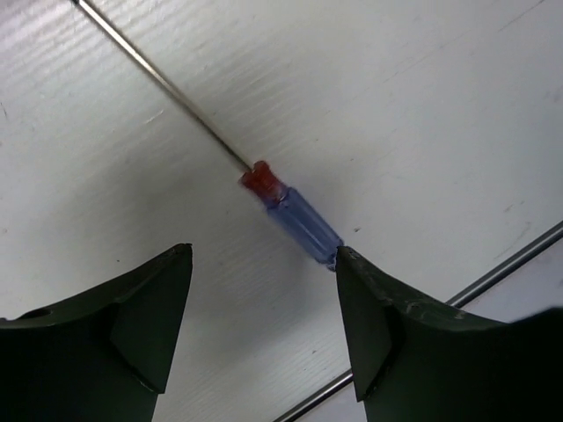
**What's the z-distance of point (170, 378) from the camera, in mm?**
198 mm

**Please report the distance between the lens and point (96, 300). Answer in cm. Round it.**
9 cm

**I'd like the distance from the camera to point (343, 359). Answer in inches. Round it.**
9 in

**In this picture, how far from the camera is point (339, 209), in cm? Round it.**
19 cm

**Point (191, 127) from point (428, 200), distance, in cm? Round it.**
14 cm

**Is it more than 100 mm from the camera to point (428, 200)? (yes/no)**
Yes

